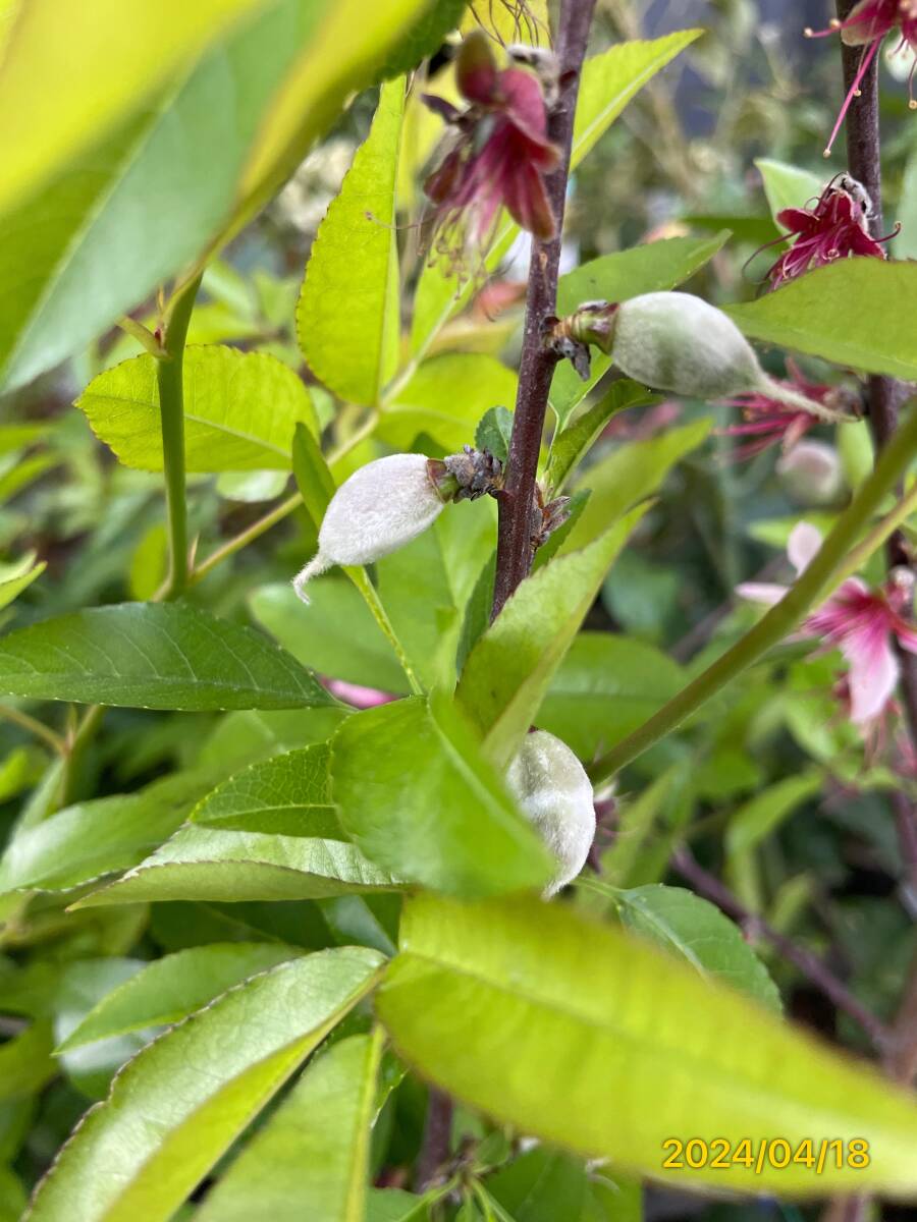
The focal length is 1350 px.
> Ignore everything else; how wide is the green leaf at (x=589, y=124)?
21 mm
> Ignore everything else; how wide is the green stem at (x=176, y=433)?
3 mm
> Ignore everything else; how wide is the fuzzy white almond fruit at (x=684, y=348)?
11 mm
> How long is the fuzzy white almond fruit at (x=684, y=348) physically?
33 mm
